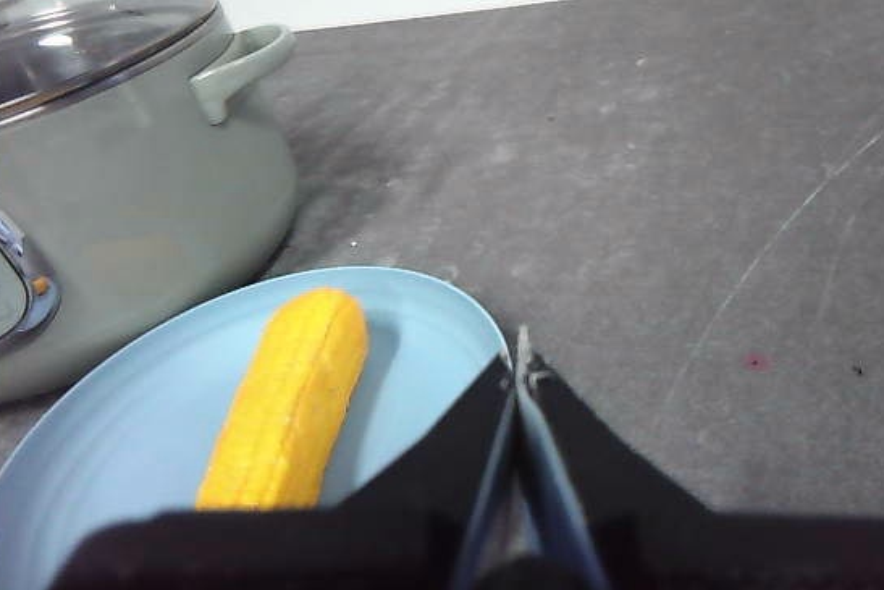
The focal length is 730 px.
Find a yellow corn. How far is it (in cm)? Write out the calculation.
Location: (288, 409)
Opposite edges: (237, 388), (340, 423)
Size in the image = √((340 − 237)² + (423 − 388)²) = 109 px
Actual size ≈ 4.0 cm
Depth = focal length × actual size ÷ size in the image = 730 × 4.0 ÷ 109 = 26.8 cm
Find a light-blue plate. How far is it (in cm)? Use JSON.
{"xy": [120, 453], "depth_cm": 30.6}
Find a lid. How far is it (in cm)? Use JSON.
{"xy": [58, 36], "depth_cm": 44.1}
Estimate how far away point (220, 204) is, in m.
0.358
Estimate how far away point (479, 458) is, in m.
0.090
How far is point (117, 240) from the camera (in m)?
0.320
